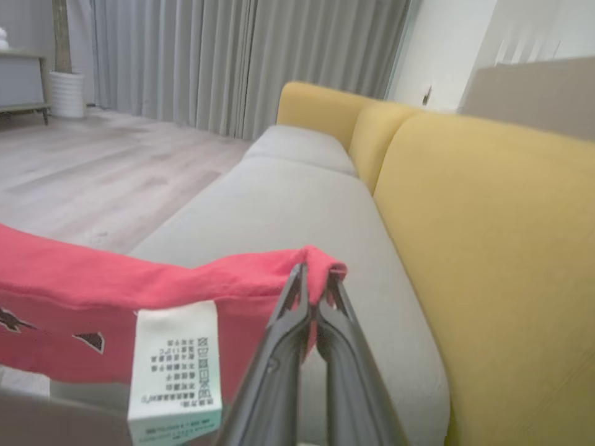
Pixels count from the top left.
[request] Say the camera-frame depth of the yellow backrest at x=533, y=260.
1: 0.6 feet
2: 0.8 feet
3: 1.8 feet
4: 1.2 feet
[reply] 4
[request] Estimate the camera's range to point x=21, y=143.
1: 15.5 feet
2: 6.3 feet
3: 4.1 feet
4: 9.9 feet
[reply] 2
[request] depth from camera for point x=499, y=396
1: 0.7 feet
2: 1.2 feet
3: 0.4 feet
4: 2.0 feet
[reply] 2
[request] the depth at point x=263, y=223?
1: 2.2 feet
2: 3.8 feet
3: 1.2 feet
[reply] 1
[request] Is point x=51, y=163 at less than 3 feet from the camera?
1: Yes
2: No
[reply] 2
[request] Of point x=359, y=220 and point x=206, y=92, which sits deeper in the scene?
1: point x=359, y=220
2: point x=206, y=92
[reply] 2
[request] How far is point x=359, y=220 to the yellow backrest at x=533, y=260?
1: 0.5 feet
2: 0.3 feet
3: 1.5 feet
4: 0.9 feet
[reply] 3
